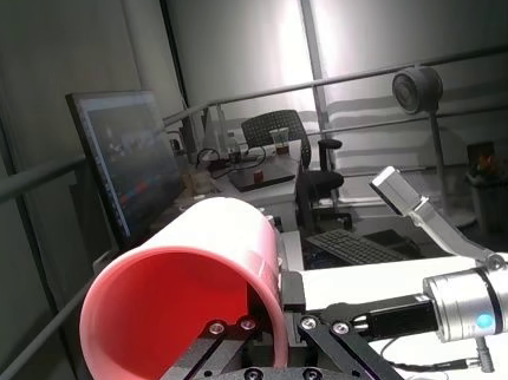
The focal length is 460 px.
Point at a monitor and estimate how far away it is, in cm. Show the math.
Location: (118, 125)
Edges: (107, 92), (153, 221)
Span in pixels = sqrt((153 - 107)^2 + (221 - 92)^2) = 137 px
True span ≈ 36.1 cm
Distance from the camera = focal length * true span / span in pixels = 460 * 36.1 / 137 = 121.2 cm
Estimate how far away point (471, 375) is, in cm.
48.2
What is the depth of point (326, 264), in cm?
140.9
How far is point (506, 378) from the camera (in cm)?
46.8
